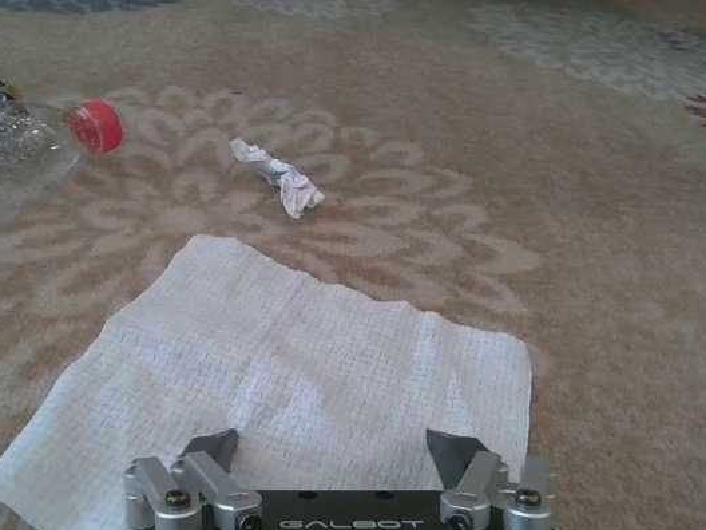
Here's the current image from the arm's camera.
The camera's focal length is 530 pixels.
Width of the red cap located at (x=95, y=123) please. (Unit: cm) 3.1
dist the small white scrap located at (x=297, y=193) to the red cap located at (x=95, y=123) in cm? 13.6
